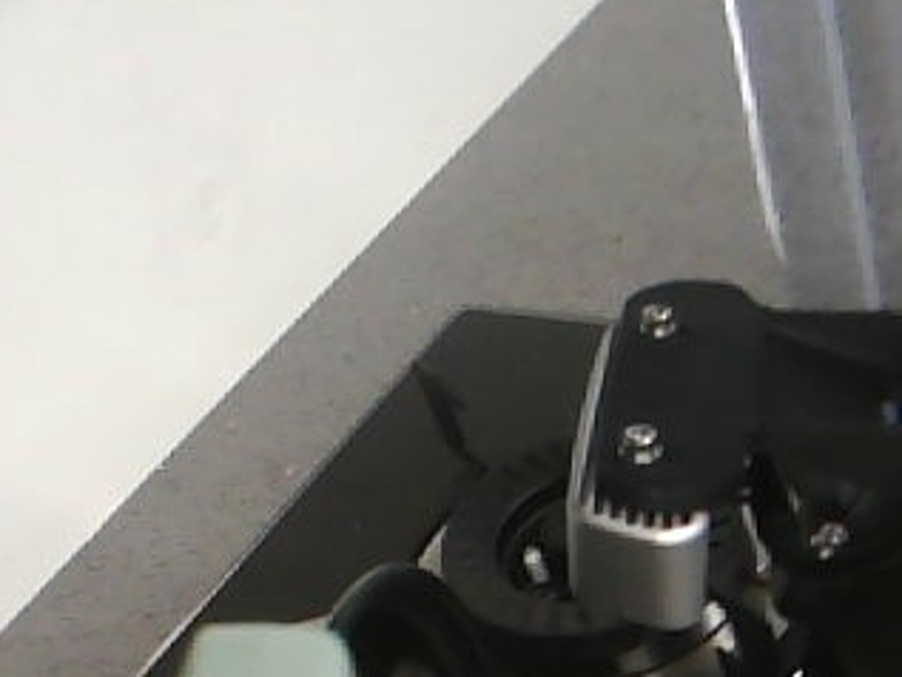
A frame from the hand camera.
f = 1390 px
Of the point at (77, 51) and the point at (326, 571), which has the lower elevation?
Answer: point at (326, 571)
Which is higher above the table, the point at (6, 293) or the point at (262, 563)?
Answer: point at (6, 293)
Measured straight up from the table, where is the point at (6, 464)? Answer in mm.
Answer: 69
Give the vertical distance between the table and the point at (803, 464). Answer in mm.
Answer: 218
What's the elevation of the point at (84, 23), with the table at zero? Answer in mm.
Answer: 209
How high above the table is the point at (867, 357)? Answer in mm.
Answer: 218
